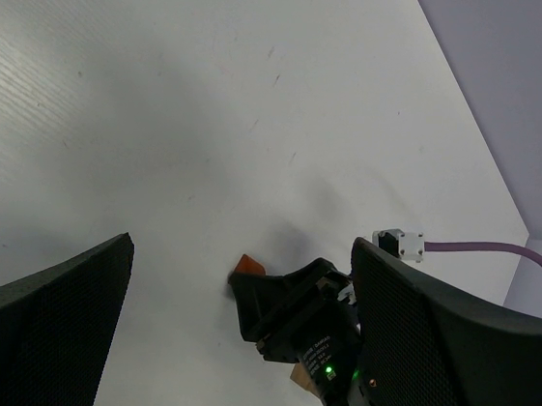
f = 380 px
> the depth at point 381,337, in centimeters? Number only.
11.3
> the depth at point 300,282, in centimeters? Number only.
32.0
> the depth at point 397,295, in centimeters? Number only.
10.0
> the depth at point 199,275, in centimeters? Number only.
37.9
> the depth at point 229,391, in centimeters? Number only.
42.3
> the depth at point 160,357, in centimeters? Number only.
36.4
